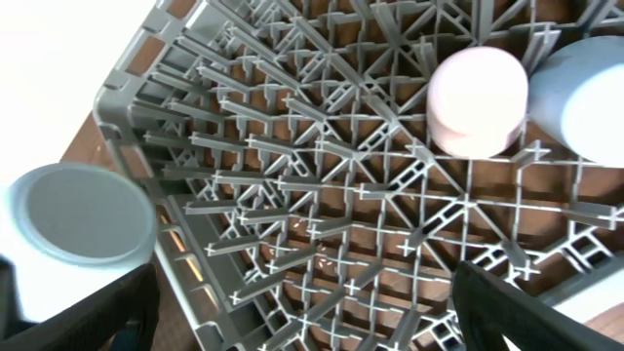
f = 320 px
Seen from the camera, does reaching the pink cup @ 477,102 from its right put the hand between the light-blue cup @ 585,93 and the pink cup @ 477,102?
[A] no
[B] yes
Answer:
[B] yes
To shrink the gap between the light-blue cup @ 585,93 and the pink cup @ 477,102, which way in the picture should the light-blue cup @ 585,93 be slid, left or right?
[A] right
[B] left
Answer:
[B] left
